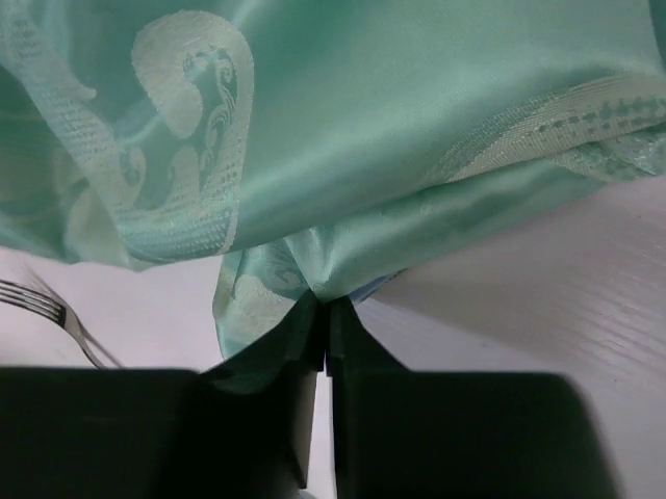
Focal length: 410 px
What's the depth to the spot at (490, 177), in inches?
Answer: 3.6 inches
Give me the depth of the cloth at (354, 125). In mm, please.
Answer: 89 millimeters
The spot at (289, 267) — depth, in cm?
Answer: 13.5 centimeters
